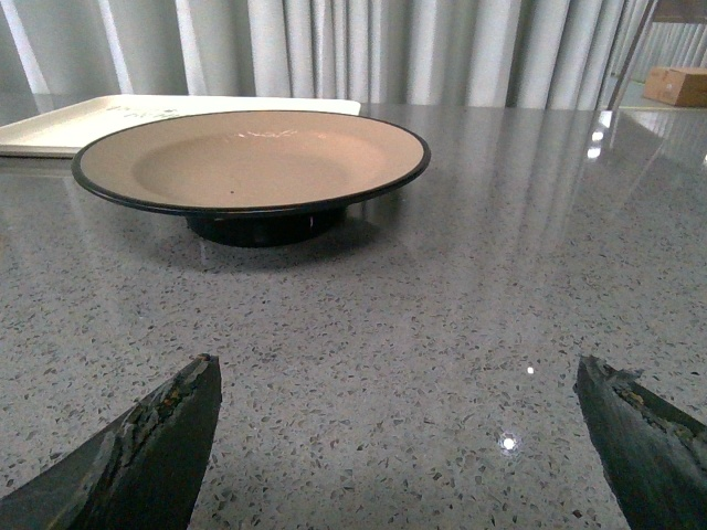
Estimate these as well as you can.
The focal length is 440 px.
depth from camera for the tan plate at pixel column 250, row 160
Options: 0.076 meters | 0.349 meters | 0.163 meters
0.349 meters
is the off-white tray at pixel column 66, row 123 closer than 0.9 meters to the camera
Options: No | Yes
Yes
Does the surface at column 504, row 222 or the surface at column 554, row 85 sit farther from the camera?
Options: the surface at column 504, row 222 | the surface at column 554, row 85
the surface at column 554, row 85
